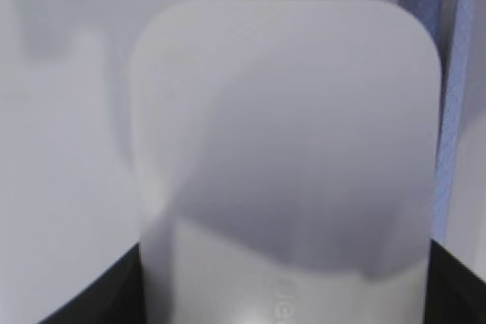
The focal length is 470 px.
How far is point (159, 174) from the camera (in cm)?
9.8
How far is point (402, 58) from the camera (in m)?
0.10
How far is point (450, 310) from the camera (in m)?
0.09
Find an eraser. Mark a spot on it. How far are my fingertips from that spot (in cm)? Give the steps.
Where the fingertips would meet: pixel (283, 266), depth ≈ 12.1 cm
Eraser: pixel (286, 145), depth ≈ 9.6 cm
Ahead = object depth - fingertip depth = 9.6 - 12.1 = -2.5 cm
Right of the fingertips ≈ 0.1 cm
Down from the fingertips ≈ -3.0 cm
Total distance = sqrt(ahead^2 + right^2 + down^2) = sqrt((-2.5)^2 + 0.1^2 + (-3.0)^2) = 3.9 cm
